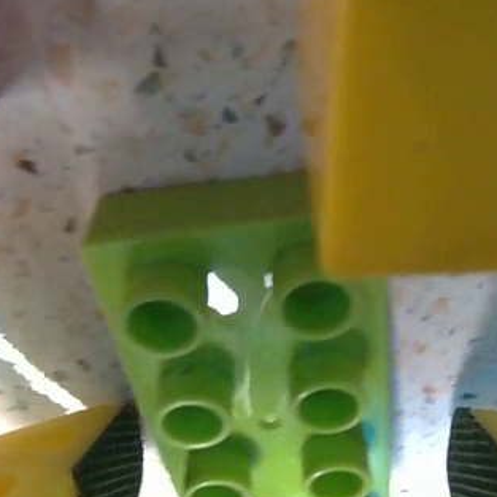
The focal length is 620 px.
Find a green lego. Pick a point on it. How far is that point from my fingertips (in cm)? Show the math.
Where the fingertips would meet: at (294, 439), depth ≈ 9.3 cm
Green lego: at (256, 356), depth ≈ 7.2 cm
Ahead = object depth - fingertip depth = 7.2 - 9.3 = -2.1 cm
Right of the fingertips ≈ -0.5 cm
Down from the fingertips ≈ -1.7 cm
Distance = sqrt(ahead^2 + right^2 + down^2) = sqrt((-2.1)^2 + (-0.5)^2 + (-1.7)^2) = 2.7 cm
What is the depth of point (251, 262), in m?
0.065
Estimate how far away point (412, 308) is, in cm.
8.3
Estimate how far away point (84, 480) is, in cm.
7.0
